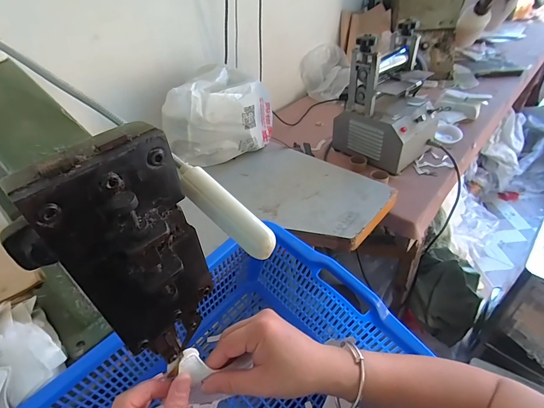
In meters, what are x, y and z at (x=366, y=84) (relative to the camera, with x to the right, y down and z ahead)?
(0.215, -0.272, 0.717)

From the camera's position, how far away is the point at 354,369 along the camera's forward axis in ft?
0.969

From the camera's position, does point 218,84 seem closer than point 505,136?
Yes

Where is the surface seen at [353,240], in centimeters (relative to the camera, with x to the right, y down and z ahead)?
(14.7, 6.6, 57.0)

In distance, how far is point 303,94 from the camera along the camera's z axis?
3.876 ft

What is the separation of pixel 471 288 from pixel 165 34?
1057 millimetres

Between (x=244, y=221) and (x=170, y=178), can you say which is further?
(x=244, y=221)

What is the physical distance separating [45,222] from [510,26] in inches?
84.20

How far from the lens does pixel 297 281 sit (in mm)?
598

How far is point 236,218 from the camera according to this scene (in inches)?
8.57

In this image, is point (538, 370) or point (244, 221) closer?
point (244, 221)

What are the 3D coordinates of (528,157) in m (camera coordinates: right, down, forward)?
(1.471, -0.266, 1.805)

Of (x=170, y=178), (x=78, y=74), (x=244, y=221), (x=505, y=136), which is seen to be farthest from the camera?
(x=505, y=136)

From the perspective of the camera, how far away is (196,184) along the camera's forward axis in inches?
8.84

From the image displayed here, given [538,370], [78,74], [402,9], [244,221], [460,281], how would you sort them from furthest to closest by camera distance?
1. [402,9]
2. [460,281]
3. [538,370]
4. [78,74]
5. [244,221]

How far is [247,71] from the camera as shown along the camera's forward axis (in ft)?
2.780

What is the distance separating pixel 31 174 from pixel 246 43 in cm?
77.8

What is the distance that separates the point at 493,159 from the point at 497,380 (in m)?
1.576

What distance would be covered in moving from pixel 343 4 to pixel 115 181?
1.335m

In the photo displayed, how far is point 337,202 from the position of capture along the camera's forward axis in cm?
64.7

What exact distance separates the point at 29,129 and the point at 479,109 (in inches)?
43.89

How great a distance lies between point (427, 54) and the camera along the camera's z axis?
1.180m

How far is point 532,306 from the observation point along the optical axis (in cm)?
83.9
